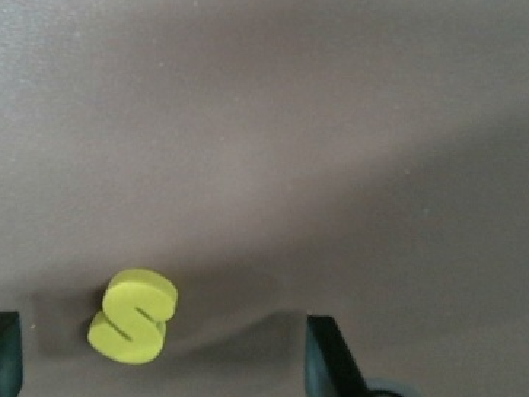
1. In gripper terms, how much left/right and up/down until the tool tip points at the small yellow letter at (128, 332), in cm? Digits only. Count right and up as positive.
-1.0, +0.7
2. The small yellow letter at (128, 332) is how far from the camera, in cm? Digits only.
15.0
